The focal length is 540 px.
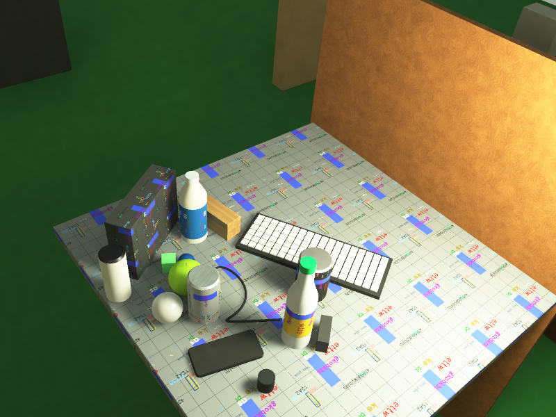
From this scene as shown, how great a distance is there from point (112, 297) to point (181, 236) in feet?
0.776

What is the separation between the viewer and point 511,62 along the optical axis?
44.93 inches

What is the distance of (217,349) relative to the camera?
1.087m

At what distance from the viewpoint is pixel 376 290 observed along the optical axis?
1221 mm

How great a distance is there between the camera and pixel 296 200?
4.769 feet

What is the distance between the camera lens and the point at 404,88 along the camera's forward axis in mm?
1393

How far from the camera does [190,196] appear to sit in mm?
1215

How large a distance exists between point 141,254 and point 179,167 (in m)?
1.512

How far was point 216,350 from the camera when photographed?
3.558 feet

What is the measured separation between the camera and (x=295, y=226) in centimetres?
135.3

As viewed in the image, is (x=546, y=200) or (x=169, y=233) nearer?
(x=546, y=200)

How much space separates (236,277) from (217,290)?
0.157 m

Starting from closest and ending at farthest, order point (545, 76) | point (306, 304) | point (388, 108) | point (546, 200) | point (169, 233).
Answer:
point (306, 304) → point (545, 76) → point (546, 200) → point (169, 233) → point (388, 108)

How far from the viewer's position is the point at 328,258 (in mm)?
1156

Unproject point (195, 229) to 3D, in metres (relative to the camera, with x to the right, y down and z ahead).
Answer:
(-0.194, 0.050, 1.276)

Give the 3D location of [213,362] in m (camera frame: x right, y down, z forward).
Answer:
(-0.126, 0.302, 1.064)

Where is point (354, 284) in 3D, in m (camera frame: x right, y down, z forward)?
(0.174, 0.173, 1.233)

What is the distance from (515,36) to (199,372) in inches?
60.97

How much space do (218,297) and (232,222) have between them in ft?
0.794

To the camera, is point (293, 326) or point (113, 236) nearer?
point (293, 326)

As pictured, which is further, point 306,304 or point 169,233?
point 169,233

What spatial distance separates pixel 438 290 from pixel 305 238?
0.335m

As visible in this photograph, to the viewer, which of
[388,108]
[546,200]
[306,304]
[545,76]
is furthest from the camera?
[388,108]
